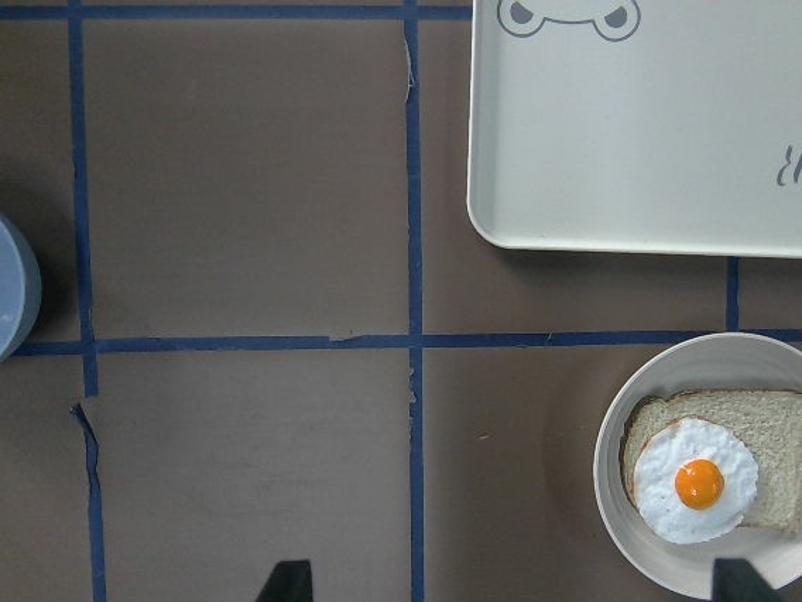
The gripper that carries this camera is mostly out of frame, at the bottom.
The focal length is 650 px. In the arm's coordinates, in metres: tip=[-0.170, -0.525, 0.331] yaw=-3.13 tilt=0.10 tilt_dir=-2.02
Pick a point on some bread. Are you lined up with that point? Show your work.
Bread: at (770, 420)
Spot straight below the gripper: (455, 408)
Gap right in the picture ≈ 0.233 m
Gap up in the picture ≈ -0.012 m
Picture right, in the arm's axes = (cos(yaw), sin(yaw)) = (cos(-3.13), sin(-3.13)) = (-1.000, -0.012)
Picture up, in the arm's axes = (-sin(yaw), cos(yaw)) = (0.012, -1.000)
Move = gap right × picture right + gap up × picture up = 0.233 × (-1.000, -0.012) + (-0.012) × (0.012, -1.000) = (-0.233, 0.009) m
New position = tip + move = (-0.170, -0.525) + (-0.233, 0.009) = (-0.403, -0.516) m
Distance to move = √((-0.233)² + 0.009²) = 0.233 m
Lined up (within 0.02 m)? 0.233 ≥ 0.02, so no
